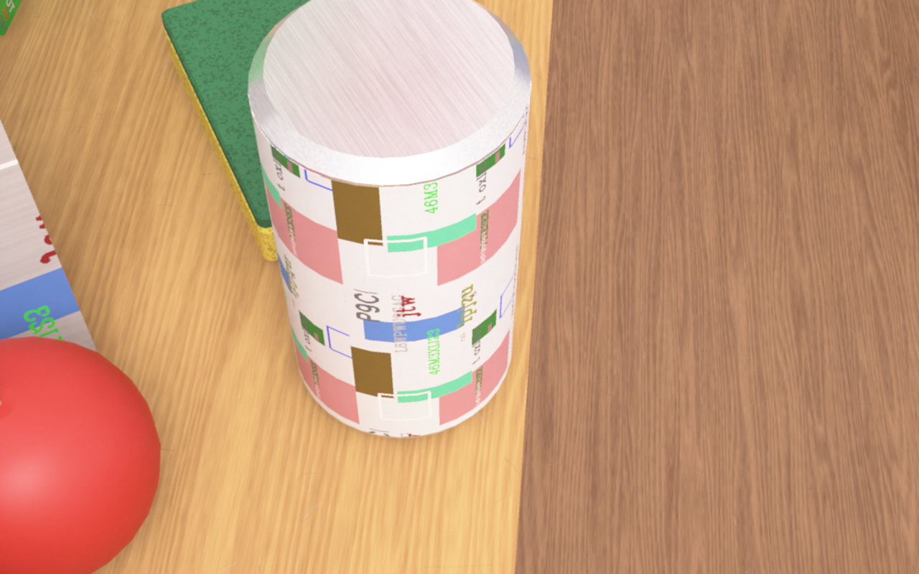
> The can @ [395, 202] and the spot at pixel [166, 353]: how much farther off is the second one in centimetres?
10.9
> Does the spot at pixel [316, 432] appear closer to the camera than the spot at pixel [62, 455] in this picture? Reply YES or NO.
NO
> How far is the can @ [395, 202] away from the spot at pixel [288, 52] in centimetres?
4.6
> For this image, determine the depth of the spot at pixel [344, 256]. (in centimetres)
30.0
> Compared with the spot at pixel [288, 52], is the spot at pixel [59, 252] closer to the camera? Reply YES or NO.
NO
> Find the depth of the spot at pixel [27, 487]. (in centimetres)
30.2
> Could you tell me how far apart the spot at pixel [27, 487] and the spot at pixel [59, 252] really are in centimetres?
12.8
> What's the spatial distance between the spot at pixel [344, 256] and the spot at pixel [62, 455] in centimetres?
8.4
